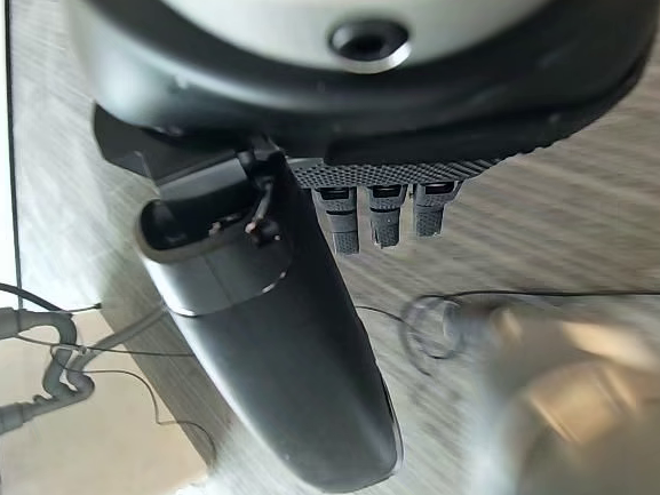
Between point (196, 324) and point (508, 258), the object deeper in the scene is point (508, 258).
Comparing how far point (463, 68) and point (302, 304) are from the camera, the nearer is point (463, 68).
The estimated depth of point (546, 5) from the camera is 4.4 cm.
